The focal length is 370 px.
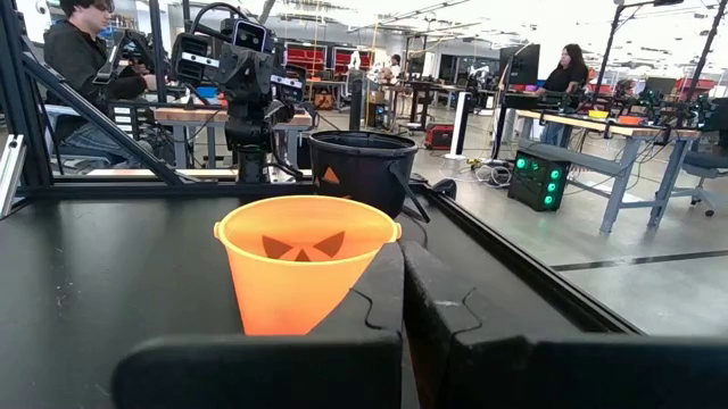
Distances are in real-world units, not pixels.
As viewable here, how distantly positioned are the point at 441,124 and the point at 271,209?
16.538 ft

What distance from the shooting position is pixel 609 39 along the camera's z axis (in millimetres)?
3941

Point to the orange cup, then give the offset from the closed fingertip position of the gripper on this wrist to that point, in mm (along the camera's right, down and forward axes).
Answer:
(303,273), offset (-51, 29, 139)

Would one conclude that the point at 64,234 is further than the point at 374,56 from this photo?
No

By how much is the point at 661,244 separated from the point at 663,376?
3556 millimetres

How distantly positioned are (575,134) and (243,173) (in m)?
3.687

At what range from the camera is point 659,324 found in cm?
184.0

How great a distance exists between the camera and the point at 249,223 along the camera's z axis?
33.9 centimetres

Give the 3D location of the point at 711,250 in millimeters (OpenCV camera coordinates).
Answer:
(2615, 361, 2754)

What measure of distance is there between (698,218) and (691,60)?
5.227 feet

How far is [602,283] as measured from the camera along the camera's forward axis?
217.7 centimetres

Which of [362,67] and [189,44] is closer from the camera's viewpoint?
[189,44]

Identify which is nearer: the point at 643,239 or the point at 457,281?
the point at 457,281

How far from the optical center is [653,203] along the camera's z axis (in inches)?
123.48

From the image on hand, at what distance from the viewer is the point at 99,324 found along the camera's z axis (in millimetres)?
338

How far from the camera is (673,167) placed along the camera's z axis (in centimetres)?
309.6

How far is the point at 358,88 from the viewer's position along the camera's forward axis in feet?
13.641

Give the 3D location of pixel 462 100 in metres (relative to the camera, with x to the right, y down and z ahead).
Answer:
(1.217, -1.258, 4.545)
